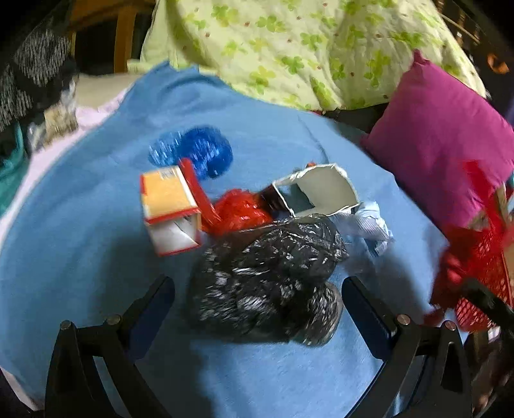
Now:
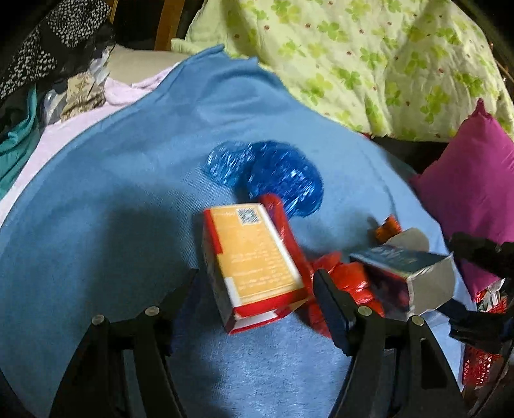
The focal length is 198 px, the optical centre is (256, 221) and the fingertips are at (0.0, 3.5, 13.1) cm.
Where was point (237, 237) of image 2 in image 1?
[158, 185]
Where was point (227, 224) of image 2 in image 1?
[152, 179]
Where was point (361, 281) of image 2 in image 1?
[254, 204]
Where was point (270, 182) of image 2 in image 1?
[188, 153]
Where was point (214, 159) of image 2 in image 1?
[155, 149]
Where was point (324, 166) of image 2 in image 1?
[253, 139]
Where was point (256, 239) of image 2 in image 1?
[170, 185]
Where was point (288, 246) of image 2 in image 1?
[191, 186]
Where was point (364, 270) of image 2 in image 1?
[261, 198]
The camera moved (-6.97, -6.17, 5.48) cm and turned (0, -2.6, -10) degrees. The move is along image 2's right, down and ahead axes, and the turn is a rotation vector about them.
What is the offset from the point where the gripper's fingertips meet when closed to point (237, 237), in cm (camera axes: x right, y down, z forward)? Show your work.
In image 1: (158, 185)
Lens distortion: too large to triangulate
Depth ≈ 12.7 cm
Right of the camera = (x - centre x) × depth / focal length = (237 - 256) × 12.7 / 198 = -1.2 cm
Down from the camera = (y - centre y) × depth / focal length = (237 - 221) × 12.7 / 198 = 1.0 cm
Offset = (right, down, depth) - fingertips = (-1.2, 1.0, 12.7) - (0.0, 3.5, 13.1) = (-1.2, -2.5, -0.4) cm
Between the fingers? no
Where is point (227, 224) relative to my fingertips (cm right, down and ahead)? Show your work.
In image 1: (152, 179)
Lens distortion: too large to triangulate
Depth ≈ 13.3 cm
Right of the camera = (x - centre x) × depth / focal length = (227 - 256) × 13.3 / 198 = -1.9 cm
Down from the camera = (y - centre y) × depth / focal length = (224 - 221) × 13.3 / 198 = 0.2 cm
Offset = (right, down, depth) - fingertips = (-1.9, 0.2, 13.3) - (0.0, 3.5, 13.1) = (-1.9, -3.3, 0.2) cm
Between the fingers? no
